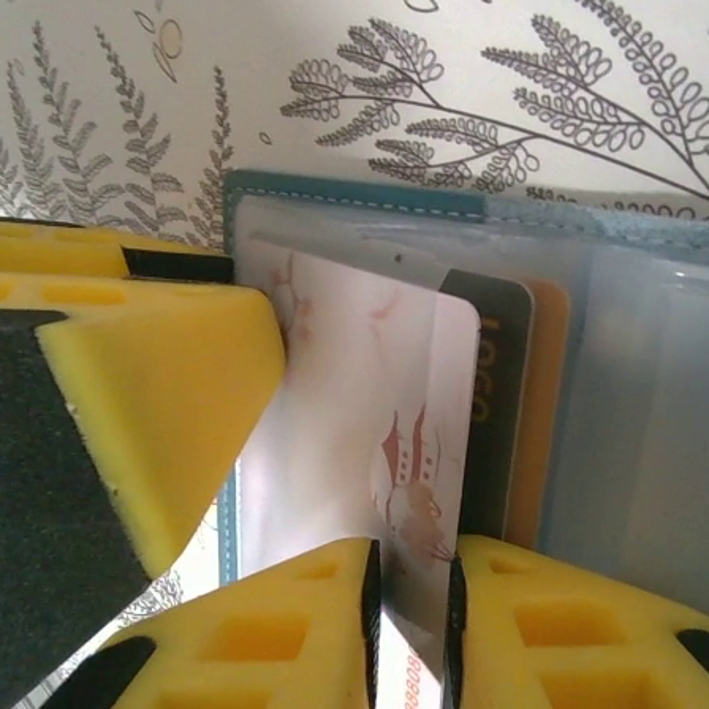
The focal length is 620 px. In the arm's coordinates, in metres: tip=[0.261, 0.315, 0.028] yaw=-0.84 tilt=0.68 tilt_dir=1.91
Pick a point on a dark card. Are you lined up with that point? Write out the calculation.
Dark card: at (492, 393)
Where the gripper would land, going straight down: (412, 564)
Error right in the image ≈ 0.008 m
Error up in the image ≈ 0.026 m
Image right, in the arm's axes = (cos(yaw), sin(yaw)) = (cos(-0.84), sin(-0.84)) = (0.667, -0.745)
Image up, in the arm's axes = (-sin(yaw), cos(yaw)) = (0.745, 0.667)
Move = error right × image right + error up × image up = 0.008 × (0.667, -0.745) + 0.026 × (0.745, 0.667) = (0.025, 0.011) m
Goal = tip + move = (0.261, 0.315) + (0.025, 0.011) = (0.286, 0.326) m
Length of the move = √(0.025² + 0.011²) = 0.027 m
Lined up (within 0.02 m)? 0.027 ≥ 0.02, so no
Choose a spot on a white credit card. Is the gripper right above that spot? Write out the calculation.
White credit card: at (369, 393)
Where the gripper would land, going straight down: (412, 564)
Error right in the image ≈ -0.007 m
Error up in the image ≈ 0.025 m
Image right, in the arm's axes = (cos(yaw), sin(yaw)) = (cos(-0.84), sin(-0.84)) = (0.667, -0.745)
Image up, in the arm's axes = (-sin(yaw), cos(yaw)) = (0.745, 0.667)
Move = error right × image right + error up × image up = -0.007 × (0.667, -0.745) + 0.025 × (0.745, 0.667) = (0.014, 0.022) m
Goal = tip + move = (0.261, 0.315) + (0.014, 0.022) = (0.275, 0.337) m
Length of the move = √(0.014² + 0.022²) = 0.026 m
Lined up (within 0.02 m)? 0.026 ≥ 0.02, so no
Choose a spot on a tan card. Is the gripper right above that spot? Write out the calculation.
Tan card: at (546, 409)
Where the gripper would land, going straight down: (412, 564)
Error right in the image ≈ 0.016 m
Error up in the image ≈ 0.024 m
Image right, in the arm's axes = (cos(yaw), sin(yaw)) = (cos(-0.84), sin(-0.84)) = (0.667, -0.745)
Image up, in the arm's axes = (-sin(yaw), cos(yaw)) = (0.745, 0.667)
Move = error right × image right + error up × image up = 0.016 × (0.667, -0.745) + 0.024 × (0.745, 0.667) = (0.029, 0.004) m
Goal = tip + move = (0.261, 0.315) + (0.029, 0.004) = (0.290, 0.319) m
Length of the move = √(0.029² + 0.004²) = 0.029 m
Lined up (within 0.02 m)? 0.029 ≥ 0.02, so no
